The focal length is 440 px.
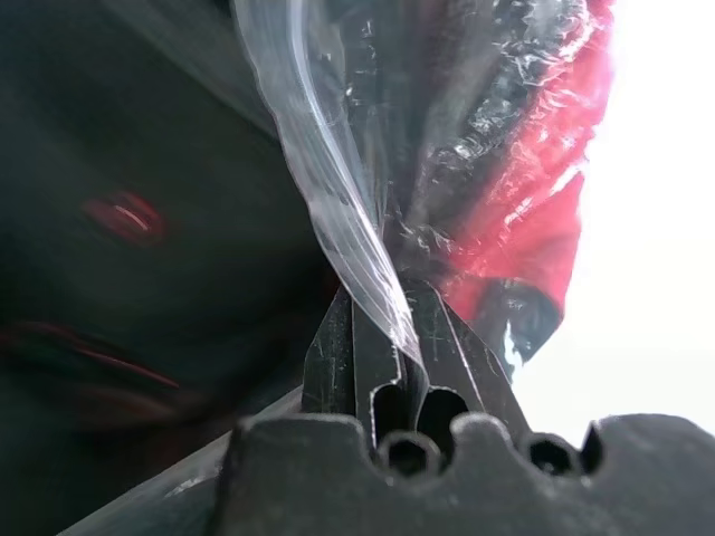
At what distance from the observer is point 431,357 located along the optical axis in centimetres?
6.8

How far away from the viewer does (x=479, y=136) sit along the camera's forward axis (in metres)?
0.110

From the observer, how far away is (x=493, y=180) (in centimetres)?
11.2

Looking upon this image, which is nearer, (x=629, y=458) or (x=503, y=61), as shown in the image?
(x=629, y=458)

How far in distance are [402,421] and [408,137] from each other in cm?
6.7

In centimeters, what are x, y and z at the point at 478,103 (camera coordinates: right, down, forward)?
(3.2, -4.1, 11.0)

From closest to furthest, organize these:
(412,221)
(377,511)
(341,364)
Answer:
(377,511) < (341,364) < (412,221)

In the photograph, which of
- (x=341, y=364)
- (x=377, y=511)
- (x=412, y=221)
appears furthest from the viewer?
(x=412, y=221)

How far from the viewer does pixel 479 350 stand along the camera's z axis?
71mm

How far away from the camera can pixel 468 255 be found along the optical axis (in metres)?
0.112

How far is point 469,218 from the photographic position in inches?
4.34

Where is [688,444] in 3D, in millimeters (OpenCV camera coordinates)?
(36, 19, 46)

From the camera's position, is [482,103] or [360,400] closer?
[360,400]

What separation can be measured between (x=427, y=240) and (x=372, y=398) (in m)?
0.053

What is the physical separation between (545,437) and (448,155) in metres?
0.073

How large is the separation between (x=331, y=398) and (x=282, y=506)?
21 millimetres

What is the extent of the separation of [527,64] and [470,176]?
35mm

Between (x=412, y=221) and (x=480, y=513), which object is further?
(x=412, y=221)

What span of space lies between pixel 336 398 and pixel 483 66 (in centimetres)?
9.0

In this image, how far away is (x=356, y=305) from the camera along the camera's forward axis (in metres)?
0.078

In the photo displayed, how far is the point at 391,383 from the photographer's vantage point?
0.063 meters

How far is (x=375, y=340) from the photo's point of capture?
0.071 metres

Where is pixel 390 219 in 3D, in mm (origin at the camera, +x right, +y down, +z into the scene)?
(9, -11, 103)
